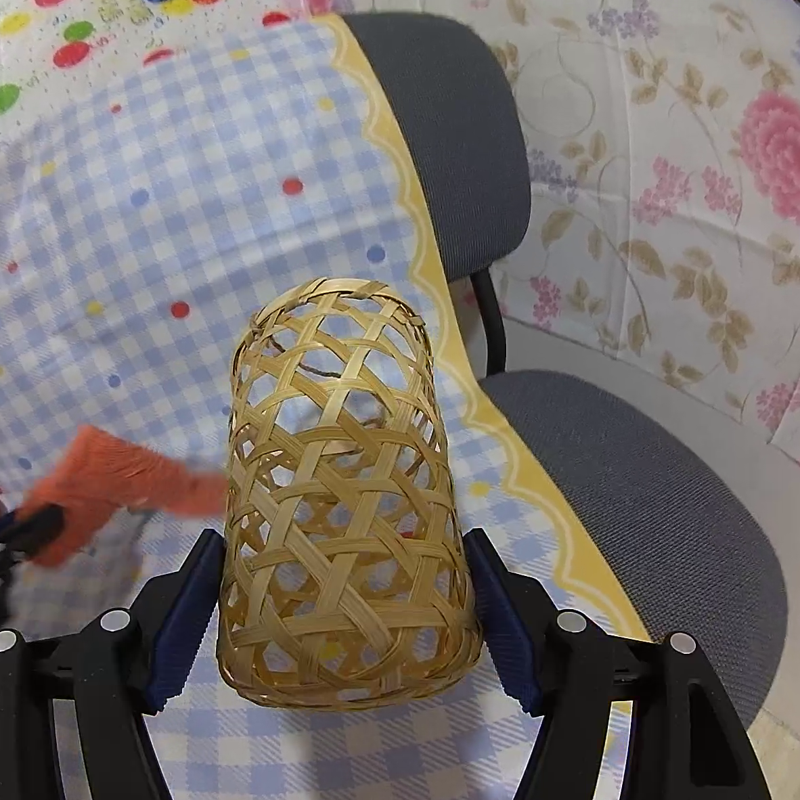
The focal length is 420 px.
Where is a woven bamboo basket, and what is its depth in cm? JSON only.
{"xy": [346, 591], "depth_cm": 8.5}
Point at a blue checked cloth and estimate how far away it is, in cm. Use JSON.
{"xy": [91, 277], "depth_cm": 27.3}
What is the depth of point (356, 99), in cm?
25.1
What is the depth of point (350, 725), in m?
0.16
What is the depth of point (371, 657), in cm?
8.2
